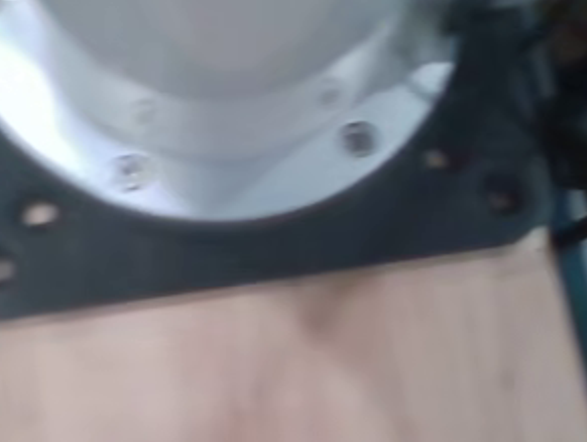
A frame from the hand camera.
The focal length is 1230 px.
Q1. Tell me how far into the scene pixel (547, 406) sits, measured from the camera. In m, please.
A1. 0.293 meters from the camera.

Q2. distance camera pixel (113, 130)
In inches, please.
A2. I'd say 9.9 inches.

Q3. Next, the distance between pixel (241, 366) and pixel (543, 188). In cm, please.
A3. Just about 8.6 centimeters.

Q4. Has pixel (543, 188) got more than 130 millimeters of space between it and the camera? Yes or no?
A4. yes

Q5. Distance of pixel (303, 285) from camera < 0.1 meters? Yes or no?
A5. no

